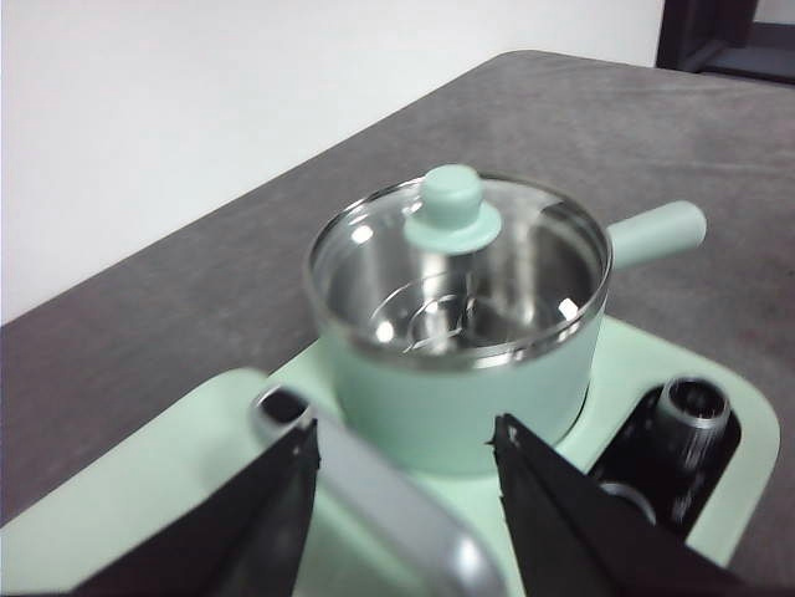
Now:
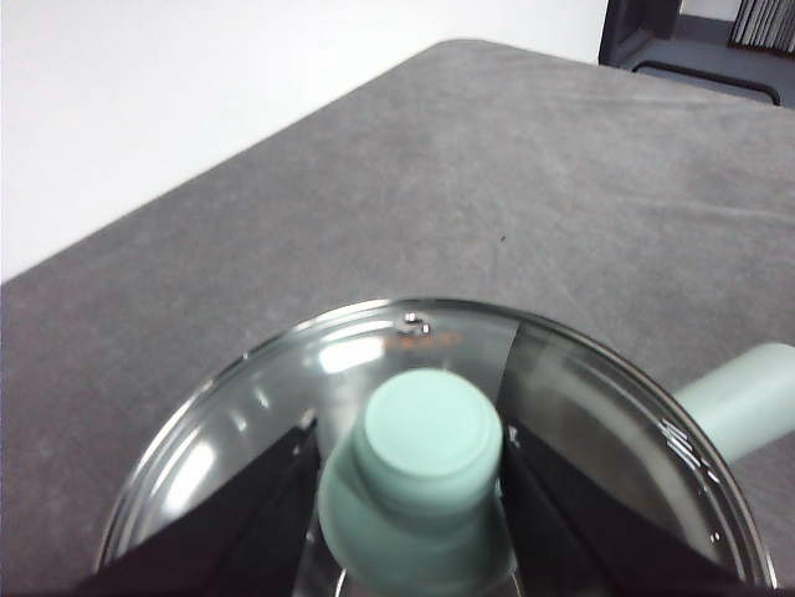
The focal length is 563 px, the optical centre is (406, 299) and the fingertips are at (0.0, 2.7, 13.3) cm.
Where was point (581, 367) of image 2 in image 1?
[557, 210]
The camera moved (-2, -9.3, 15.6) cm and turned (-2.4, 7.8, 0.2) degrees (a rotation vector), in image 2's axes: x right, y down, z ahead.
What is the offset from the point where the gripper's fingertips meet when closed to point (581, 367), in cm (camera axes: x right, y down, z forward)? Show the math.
In image 1: (557, 210)
Lens distortion: small
Without the rotation = (557, 210) rotated by (2.4, -7.8, -0.2) degrees = (478, 188)
Parallax in y = 188 - 367 = -179 px
Pixels from centre = 188 - 299 = -111 px
Depth = (focal length * move down - pixels from centre * move ahead) / parallax = (563 * (-9.3) - (-111) * 15.6) / (-179) = (-5235.9 - (-1731.6)) / (-179) = -3504.3 / (-179) = 19.6 cm
Right of the camera = (x - centre x) * depth / focal length = (581 - 406) * 19.6 / 563 = 6.1 cm
Down from the camera = (y - centre y) * depth / focal length = (367 - 299) * 19.6 / 563 = 2.4 cm
From the fingertips = (right, down, depth) - fingertips = (6.1, 2.4, 19.6) - (0.0, 2.7, 13.3) = (6.1, -0.3, 6.3) cm
If I closed now, would that point be between the fingertips? no
